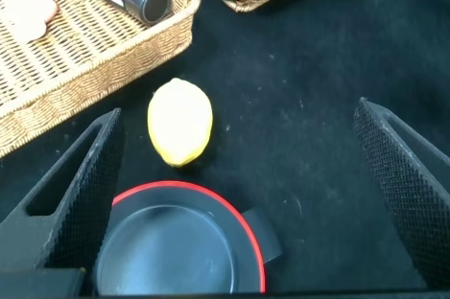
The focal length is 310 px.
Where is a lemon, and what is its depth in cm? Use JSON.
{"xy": [178, 106], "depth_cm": 29.3}
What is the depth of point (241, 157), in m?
0.340
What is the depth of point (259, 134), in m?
0.354
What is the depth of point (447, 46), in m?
0.464
